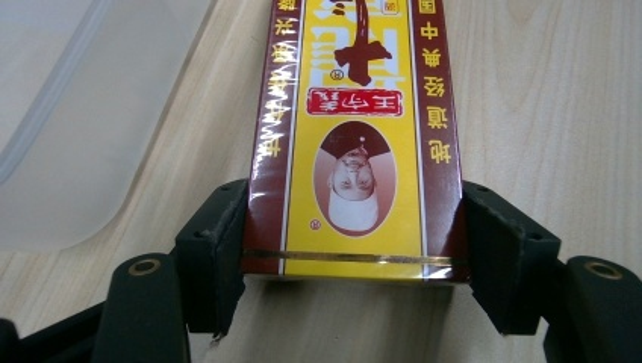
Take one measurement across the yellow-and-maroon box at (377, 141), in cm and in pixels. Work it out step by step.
Physical size ≈ 5.0 cm
Opposite edges: (256, 141), (456, 141)
Size in pixels = 456 - 256 = 200 px
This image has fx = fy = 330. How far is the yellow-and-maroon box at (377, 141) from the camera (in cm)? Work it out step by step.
Depth = focal length · physical size / size in pixels = 330 · 5.0 / 200 = 8.2 cm
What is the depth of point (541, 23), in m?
0.138
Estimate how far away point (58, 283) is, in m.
0.106
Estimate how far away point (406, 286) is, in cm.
10.5
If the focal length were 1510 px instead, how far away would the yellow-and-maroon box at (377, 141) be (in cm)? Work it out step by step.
Depth = focal length · physical size / size in pixels = 1510 · 5.0 / 200 = 37.8 cm
